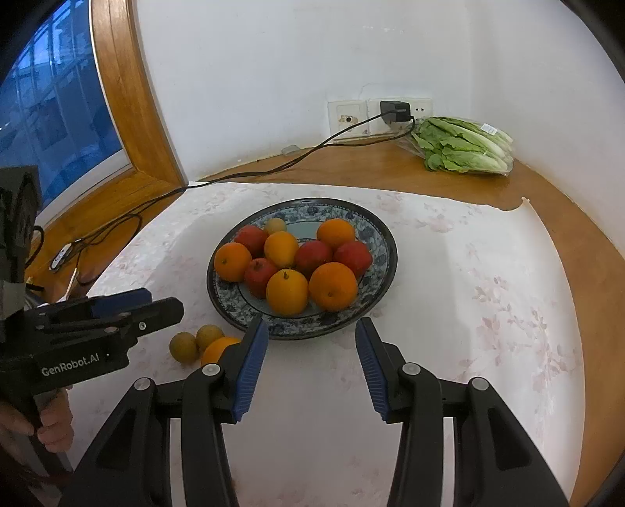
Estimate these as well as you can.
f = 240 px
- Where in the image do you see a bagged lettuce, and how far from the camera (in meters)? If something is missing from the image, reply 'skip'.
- (x=465, y=146), 0.315 m
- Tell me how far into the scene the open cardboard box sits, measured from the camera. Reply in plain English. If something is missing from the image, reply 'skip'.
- skip
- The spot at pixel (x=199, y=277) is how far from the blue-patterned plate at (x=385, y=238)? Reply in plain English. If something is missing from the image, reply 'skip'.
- Around 0.194 m, point to point.
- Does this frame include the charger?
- Yes.
